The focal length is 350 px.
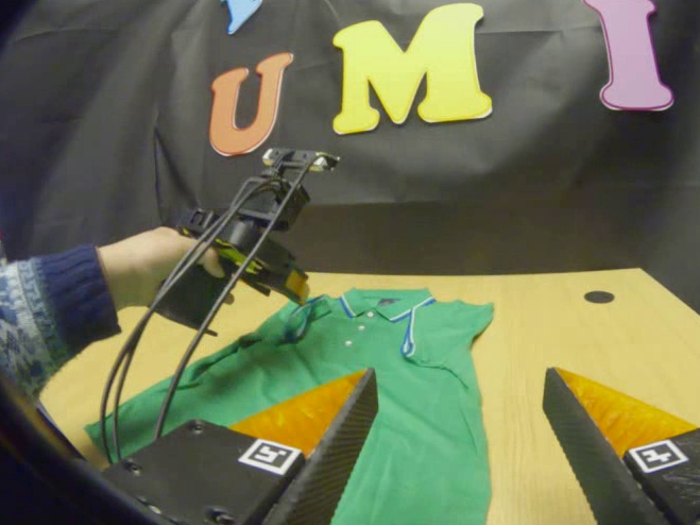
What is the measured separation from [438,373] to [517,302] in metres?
0.22

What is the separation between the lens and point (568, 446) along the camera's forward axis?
0.09m

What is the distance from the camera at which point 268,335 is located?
1.629 feet

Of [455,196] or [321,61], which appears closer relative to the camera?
[455,196]

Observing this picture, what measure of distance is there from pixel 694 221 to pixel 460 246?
1.570 feet

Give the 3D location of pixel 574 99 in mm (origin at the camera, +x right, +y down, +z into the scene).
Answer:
(368, -322, 425)

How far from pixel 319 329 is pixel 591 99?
2.067ft

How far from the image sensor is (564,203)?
51.4 cm

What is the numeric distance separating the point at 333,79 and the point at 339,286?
519 mm

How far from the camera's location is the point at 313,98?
2.306 ft

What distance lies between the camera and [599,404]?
90mm

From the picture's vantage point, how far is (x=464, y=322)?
44.6cm

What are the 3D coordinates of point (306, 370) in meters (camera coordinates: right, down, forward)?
(-0.063, 0.153, 0.413)

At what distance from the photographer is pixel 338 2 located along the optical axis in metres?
0.62

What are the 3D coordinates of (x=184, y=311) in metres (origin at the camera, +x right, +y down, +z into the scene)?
(-0.170, 0.058, 0.306)

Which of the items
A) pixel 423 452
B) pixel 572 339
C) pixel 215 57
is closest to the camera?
pixel 423 452

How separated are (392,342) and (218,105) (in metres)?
0.85

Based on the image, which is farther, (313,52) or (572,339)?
(313,52)

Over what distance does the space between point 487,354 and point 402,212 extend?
1.252ft

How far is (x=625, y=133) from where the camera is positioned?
0.40m

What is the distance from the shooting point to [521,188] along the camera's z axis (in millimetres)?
541

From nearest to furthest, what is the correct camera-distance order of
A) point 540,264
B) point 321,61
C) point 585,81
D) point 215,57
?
1. point 585,81
2. point 540,264
3. point 321,61
4. point 215,57

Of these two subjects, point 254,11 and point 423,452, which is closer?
point 423,452
